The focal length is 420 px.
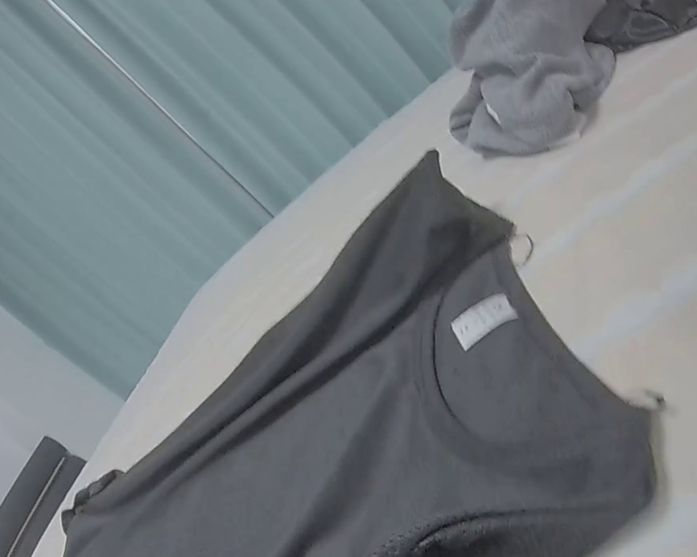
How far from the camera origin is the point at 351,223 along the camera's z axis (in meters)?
0.549

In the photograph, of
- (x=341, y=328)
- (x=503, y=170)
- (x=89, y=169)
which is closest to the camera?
(x=341, y=328)

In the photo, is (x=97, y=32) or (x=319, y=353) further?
(x=97, y=32)

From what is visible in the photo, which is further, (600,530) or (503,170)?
(503,170)

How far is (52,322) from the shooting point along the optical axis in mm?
2121

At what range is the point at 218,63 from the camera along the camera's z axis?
4.751ft

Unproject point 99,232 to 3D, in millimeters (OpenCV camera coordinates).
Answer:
(-1167, -249, 1820)

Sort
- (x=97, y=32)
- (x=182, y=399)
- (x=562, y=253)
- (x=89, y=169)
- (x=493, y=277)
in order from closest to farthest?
1. (x=562, y=253)
2. (x=493, y=277)
3. (x=182, y=399)
4. (x=97, y=32)
5. (x=89, y=169)

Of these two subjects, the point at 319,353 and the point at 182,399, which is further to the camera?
the point at 182,399

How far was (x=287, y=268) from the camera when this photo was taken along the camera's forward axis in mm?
625

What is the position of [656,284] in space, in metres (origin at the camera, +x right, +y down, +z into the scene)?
(0.124, -0.002, 0.145)

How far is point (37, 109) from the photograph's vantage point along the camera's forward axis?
1546 millimetres

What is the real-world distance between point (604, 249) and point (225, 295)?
812 millimetres

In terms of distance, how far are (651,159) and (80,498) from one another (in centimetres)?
66.9

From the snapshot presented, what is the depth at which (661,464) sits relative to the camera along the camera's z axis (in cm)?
9.5

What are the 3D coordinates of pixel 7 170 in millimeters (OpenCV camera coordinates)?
(-1627, -583, 1688)

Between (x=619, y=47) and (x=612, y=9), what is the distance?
0.043 metres

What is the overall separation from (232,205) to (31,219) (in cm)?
109.6

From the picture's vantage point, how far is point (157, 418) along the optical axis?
22.34 inches

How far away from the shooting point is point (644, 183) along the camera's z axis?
0.194m

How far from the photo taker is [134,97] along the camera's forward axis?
151.8cm

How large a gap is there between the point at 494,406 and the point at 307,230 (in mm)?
608

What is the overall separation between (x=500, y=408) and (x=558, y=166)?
196mm
